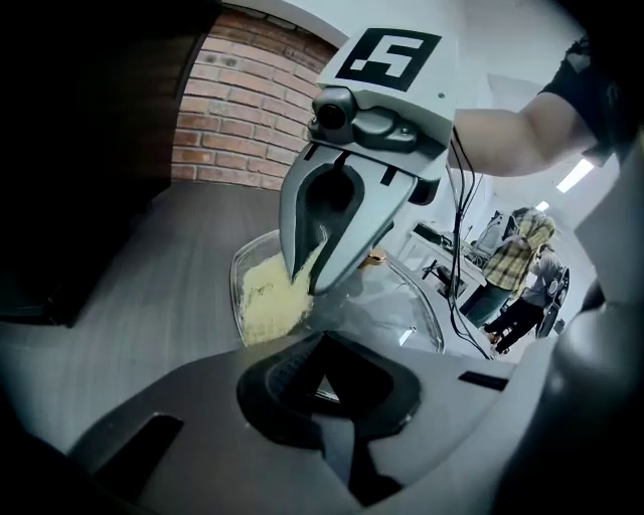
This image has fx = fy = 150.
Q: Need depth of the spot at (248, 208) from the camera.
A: ~13.7 inches.
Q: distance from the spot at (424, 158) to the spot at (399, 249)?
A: ~43.7 inches.
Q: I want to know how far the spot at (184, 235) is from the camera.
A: ~7.2 inches.
